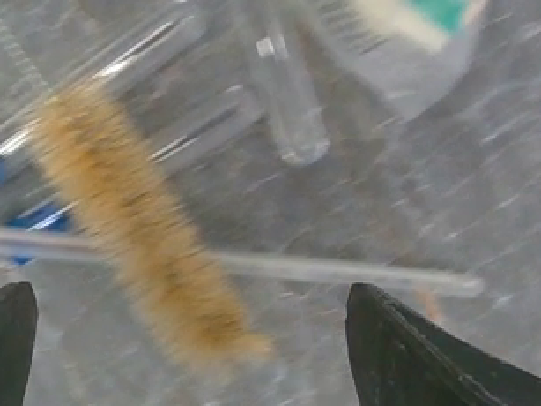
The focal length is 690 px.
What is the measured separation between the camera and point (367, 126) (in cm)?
22.2

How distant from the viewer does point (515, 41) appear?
22.7 centimetres

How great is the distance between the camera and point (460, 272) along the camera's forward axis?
0.257 m

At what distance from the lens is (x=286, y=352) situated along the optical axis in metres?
0.248

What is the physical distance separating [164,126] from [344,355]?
4.43 inches

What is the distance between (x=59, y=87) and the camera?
18.3cm

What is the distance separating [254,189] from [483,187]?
8.3 cm

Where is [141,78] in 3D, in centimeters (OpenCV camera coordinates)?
(-3.7, -3.5, 19.3)

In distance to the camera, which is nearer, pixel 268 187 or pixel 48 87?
pixel 48 87

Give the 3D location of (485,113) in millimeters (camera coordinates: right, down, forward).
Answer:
(70, -29, 234)

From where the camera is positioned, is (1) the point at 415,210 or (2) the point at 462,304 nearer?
(1) the point at 415,210

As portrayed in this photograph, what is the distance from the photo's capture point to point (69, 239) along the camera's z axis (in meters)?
0.200

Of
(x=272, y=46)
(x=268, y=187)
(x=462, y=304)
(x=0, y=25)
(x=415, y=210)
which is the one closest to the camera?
(x=0, y=25)

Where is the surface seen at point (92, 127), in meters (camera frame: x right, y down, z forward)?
(-0.046, -0.019, 0.175)

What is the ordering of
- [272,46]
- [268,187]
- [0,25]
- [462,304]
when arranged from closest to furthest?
[0,25] → [272,46] → [268,187] → [462,304]

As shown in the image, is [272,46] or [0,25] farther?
[272,46]

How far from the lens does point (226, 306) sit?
192 mm

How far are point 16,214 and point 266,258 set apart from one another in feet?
0.268

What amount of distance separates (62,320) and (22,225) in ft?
0.119

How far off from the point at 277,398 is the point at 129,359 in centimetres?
5.9

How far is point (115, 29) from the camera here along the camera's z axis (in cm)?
18.6

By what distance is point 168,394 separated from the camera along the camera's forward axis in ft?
0.786

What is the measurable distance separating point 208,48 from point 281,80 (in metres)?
0.023
